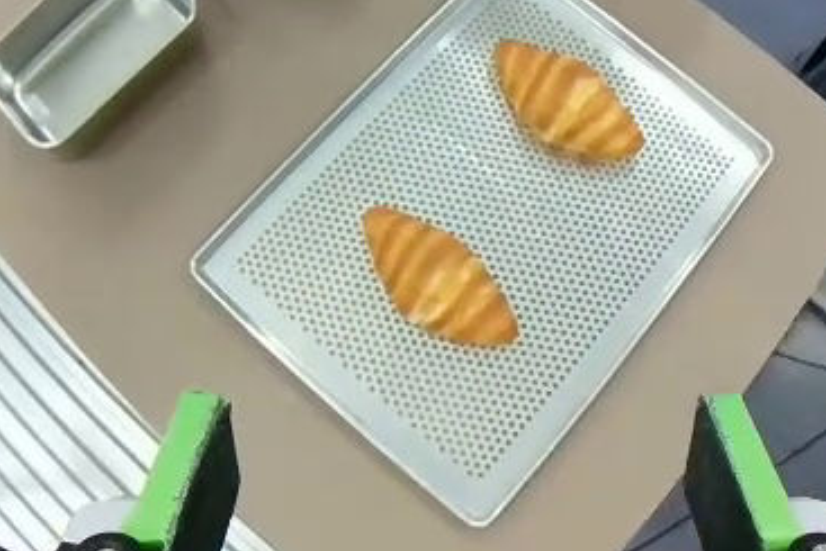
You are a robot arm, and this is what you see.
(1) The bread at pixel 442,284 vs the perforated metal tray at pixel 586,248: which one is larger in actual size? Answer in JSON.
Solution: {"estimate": "perforated metal tray"}
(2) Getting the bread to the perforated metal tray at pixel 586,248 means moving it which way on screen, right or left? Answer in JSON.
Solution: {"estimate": "right"}
